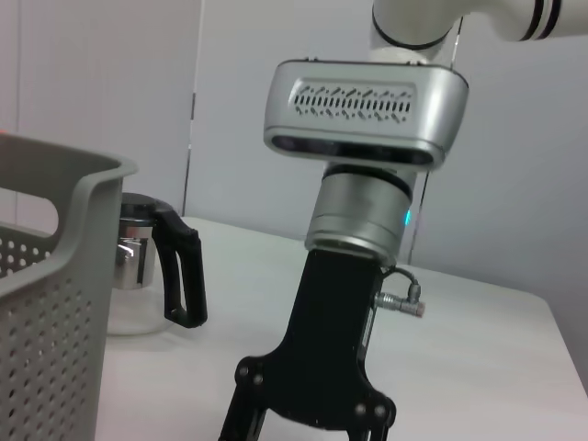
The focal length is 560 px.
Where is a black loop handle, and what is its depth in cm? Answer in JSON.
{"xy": [175, 238], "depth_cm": 50.0}
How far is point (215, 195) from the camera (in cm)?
94.2
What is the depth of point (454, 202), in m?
0.854
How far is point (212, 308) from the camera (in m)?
0.614
